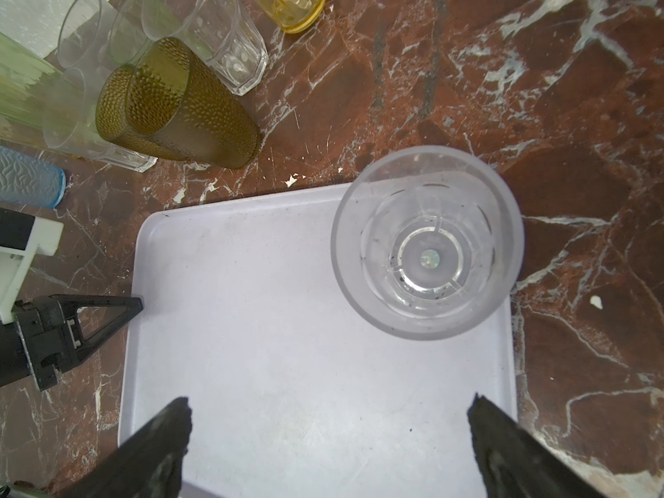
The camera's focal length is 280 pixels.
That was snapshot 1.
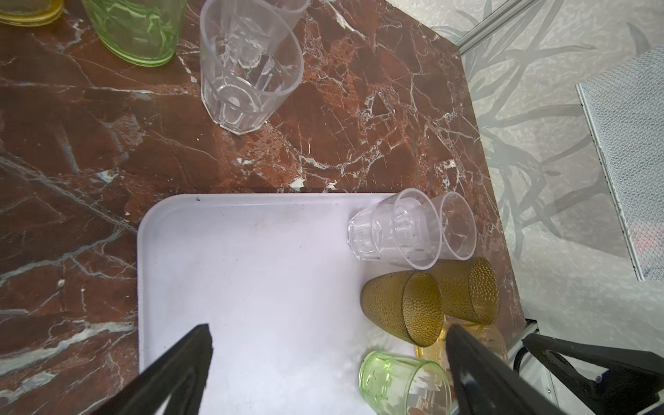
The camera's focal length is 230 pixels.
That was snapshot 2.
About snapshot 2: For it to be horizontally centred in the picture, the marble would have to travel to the right.
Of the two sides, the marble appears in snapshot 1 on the right.
